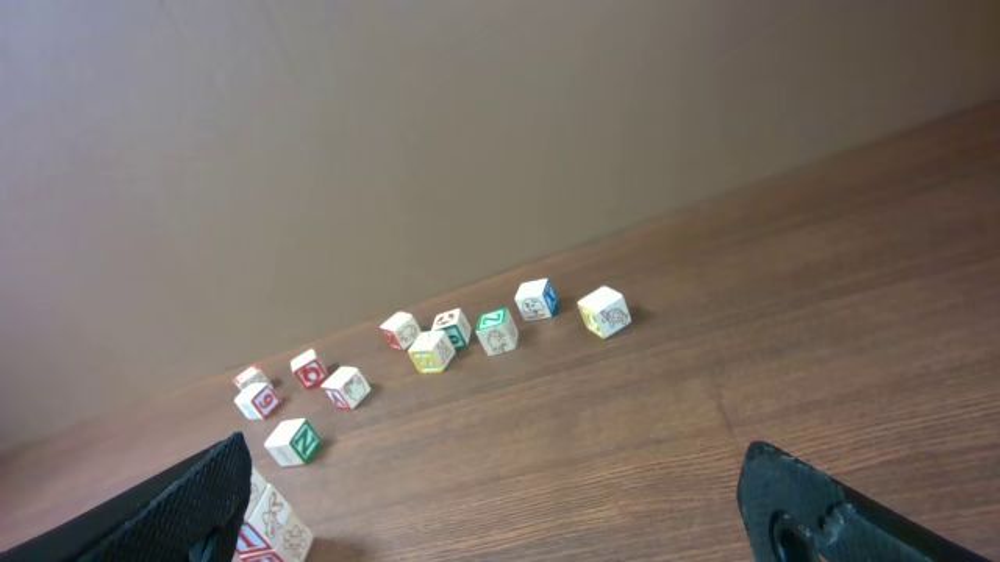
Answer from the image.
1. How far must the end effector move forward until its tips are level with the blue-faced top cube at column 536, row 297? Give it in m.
0.373 meters
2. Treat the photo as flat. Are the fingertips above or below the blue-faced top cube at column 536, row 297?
below
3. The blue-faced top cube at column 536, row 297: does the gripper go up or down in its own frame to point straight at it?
down
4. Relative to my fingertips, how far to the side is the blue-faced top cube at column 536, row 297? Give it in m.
right: 0.038 meters
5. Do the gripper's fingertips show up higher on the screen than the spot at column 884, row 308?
no
